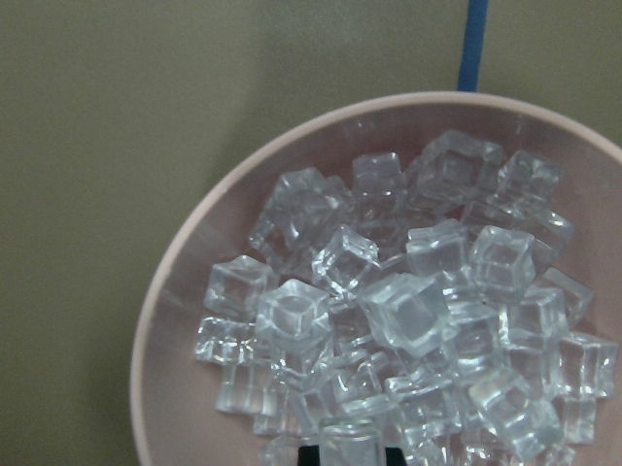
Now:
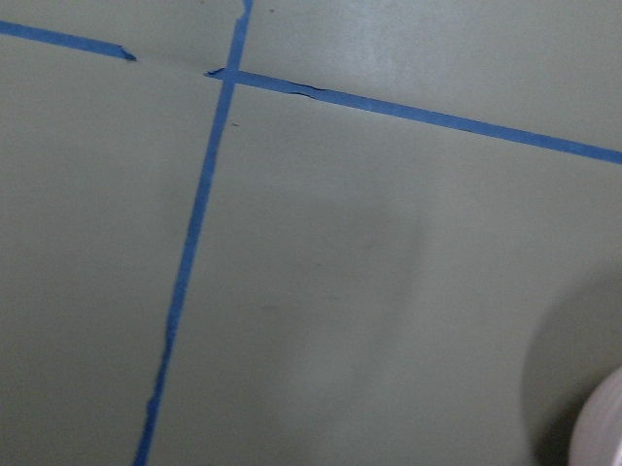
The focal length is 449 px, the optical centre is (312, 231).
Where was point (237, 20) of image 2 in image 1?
out of view
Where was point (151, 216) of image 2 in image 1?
out of view
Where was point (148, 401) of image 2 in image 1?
out of view
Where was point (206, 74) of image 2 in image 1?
out of view
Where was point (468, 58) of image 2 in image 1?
out of view
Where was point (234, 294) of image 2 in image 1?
out of view
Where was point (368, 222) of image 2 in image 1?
out of view
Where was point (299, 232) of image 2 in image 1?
out of view
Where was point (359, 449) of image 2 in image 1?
out of view
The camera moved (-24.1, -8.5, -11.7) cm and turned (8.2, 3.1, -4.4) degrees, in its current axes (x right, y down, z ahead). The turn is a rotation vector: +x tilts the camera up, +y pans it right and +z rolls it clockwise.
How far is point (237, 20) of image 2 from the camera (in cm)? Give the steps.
Same point in image 1: out of view, so can't triangulate
Depth ≈ 35.1 cm
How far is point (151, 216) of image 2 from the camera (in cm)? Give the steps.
Same point in image 1: out of view, so can't triangulate
Depth ≈ 34.1 cm
